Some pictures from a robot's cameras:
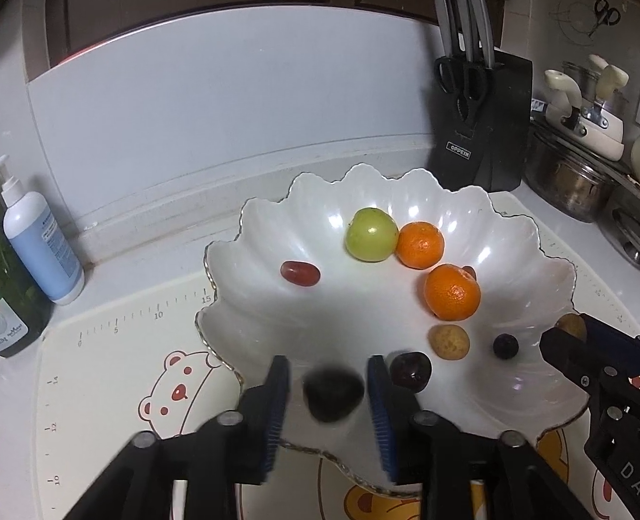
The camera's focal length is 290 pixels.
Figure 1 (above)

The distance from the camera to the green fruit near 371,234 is 24.9 cm.
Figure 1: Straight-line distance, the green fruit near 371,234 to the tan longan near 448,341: 11.1 cm.
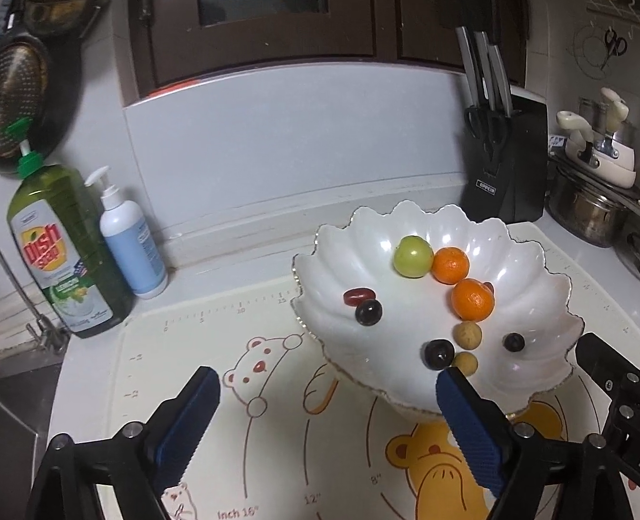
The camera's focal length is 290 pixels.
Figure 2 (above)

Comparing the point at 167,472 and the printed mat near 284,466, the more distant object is the printed mat near 284,466.
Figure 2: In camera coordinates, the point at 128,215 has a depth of 29.5 cm.
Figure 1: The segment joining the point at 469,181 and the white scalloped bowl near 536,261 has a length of 18.3 cm.
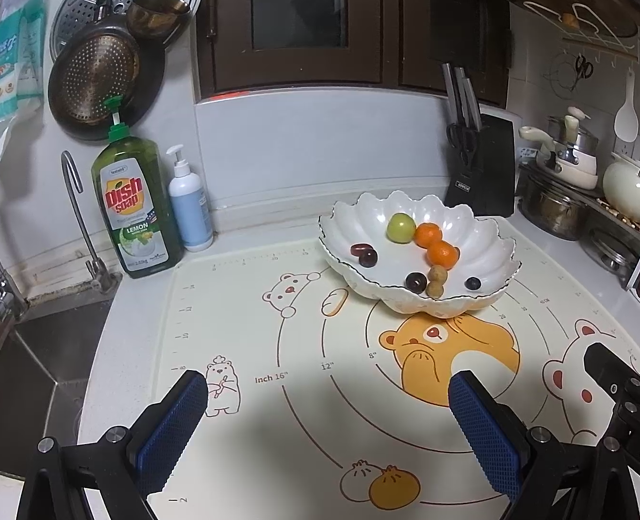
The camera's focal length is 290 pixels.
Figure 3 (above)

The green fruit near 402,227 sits 45.3 cm from the camera.
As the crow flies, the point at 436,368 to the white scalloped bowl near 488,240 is 24.3 cm.
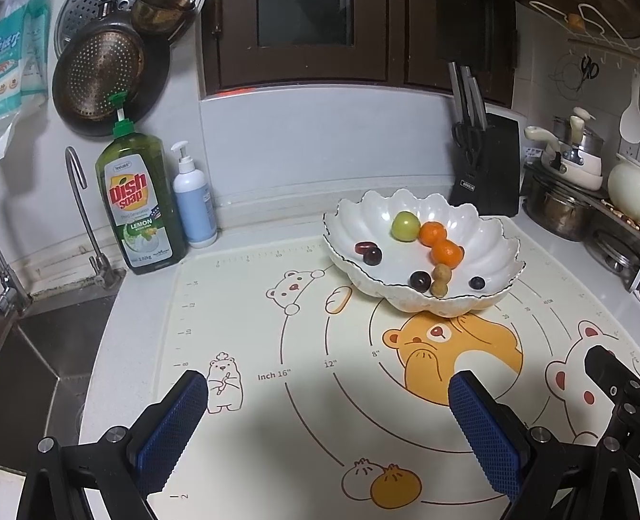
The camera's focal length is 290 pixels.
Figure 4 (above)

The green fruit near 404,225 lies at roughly 45.1 cm from the camera.
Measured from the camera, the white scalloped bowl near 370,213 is 48.2 cm away.
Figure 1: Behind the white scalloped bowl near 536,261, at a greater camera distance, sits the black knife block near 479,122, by 10.5 cm.
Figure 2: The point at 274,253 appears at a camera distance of 41.9 cm.
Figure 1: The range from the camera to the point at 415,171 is 28.6 cm.
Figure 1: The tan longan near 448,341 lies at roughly 18.4 cm from the camera.
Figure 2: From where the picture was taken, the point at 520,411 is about 13.4 cm away.
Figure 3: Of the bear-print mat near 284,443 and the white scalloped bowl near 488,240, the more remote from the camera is the white scalloped bowl.
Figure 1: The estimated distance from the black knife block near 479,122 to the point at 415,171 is 14.6 cm.
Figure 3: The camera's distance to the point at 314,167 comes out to 54.7 cm.
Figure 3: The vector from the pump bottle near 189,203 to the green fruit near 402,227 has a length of 34.3 cm.
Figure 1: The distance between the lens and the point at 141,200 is 29.8 cm.
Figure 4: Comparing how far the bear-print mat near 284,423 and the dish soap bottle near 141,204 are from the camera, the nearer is the bear-print mat.
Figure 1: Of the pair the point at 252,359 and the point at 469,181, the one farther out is the point at 469,181.
